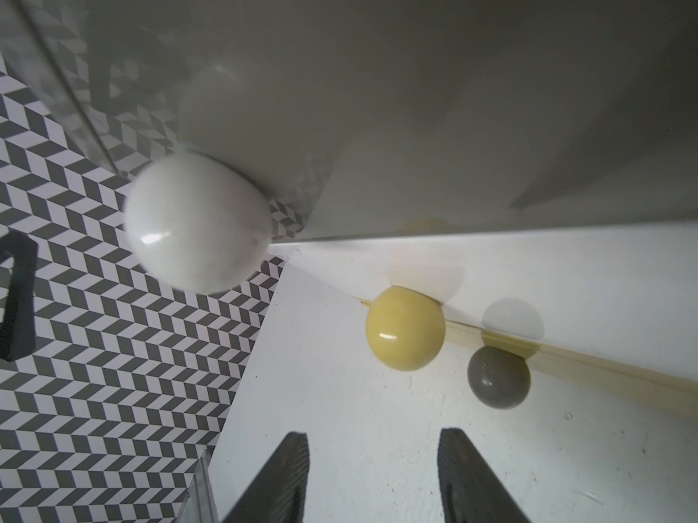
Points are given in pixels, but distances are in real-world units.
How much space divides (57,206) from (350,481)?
0.536 meters

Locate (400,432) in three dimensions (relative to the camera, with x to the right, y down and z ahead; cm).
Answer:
(4.0, 12.6, 22.5)

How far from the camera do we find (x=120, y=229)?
47.9 cm

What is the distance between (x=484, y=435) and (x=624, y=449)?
6.7 centimetres

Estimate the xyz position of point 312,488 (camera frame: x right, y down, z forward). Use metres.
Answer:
(-0.036, 0.206, 0.277)

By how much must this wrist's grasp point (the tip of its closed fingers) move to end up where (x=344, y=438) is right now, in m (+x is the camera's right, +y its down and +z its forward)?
(-0.010, 0.100, 0.176)

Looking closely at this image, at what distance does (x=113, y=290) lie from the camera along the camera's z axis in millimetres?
477

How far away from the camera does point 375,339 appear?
0.389ft

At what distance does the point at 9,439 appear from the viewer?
428mm

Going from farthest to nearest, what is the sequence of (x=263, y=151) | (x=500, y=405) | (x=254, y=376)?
(x=254, y=376)
(x=500, y=405)
(x=263, y=151)

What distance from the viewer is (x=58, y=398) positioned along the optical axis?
0.450m

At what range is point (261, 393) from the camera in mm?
427

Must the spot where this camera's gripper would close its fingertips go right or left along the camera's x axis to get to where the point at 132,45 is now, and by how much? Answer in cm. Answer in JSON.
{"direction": "left", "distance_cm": 3.8}

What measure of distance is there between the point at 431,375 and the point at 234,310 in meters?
0.458

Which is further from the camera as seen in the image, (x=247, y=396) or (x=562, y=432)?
(x=247, y=396)

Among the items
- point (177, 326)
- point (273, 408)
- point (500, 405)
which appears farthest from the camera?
point (177, 326)

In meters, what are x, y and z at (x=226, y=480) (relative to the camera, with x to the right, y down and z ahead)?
(-0.180, 0.300, 0.420)

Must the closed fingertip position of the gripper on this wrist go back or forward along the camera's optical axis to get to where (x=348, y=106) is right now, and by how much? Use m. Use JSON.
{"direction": "back", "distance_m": 0.052}

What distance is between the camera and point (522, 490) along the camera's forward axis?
152 millimetres

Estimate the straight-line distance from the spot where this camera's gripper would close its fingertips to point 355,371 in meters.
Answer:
0.203

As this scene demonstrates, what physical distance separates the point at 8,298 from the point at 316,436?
0.264m

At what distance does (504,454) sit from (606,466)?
0.047 metres

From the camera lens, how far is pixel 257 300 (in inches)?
23.60

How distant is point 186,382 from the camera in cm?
53.8

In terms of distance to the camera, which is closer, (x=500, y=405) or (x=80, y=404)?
(x=500, y=405)

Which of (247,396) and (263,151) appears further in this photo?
(247,396)

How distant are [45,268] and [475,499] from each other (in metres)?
0.604
